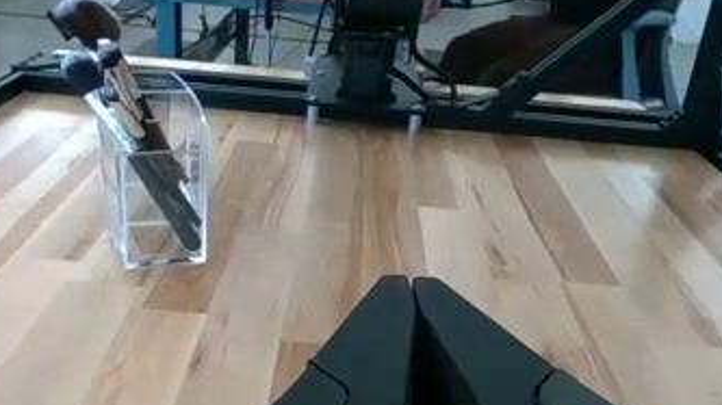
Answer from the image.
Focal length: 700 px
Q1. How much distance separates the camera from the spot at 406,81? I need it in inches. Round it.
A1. Roughly 30 inches.

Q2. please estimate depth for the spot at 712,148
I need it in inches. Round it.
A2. Roughly 29 inches.

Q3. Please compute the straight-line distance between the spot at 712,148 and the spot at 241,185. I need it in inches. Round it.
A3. Roughly 20 inches.

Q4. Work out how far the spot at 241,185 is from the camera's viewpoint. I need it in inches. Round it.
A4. Roughly 22 inches.

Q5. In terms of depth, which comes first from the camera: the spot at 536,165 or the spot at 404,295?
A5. The spot at 404,295.

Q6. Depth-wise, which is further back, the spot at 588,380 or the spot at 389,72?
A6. The spot at 389,72.

